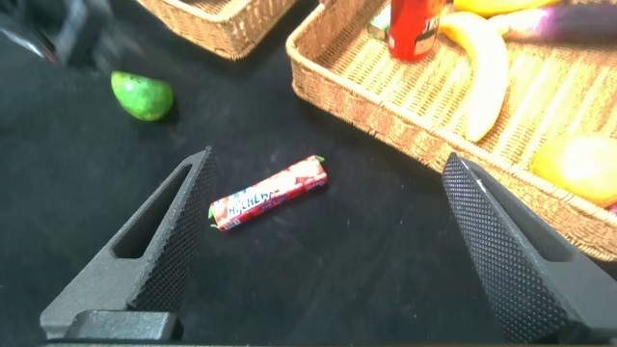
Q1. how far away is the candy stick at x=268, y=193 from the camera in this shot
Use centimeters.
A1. The candy stick at x=268, y=193 appears at a camera distance of 33.1 centimeters.

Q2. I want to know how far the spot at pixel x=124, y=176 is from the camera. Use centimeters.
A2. From where the picture was taken, the spot at pixel x=124, y=176 is about 37.3 centimeters away.

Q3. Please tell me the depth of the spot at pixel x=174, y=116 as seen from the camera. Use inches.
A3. Looking through the camera, the spot at pixel x=174, y=116 is about 16.0 inches away.

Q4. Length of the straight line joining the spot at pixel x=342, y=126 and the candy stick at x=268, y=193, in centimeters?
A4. A straight line from the spot at pixel x=342, y=126 to the candy stick at x=268, y=193 would be 12.6 centimeters long.

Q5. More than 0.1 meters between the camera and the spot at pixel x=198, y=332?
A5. Yes

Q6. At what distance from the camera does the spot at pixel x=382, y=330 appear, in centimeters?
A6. The spot at pixel x=382, y=330 sits 29.0 centimeters from the camera.

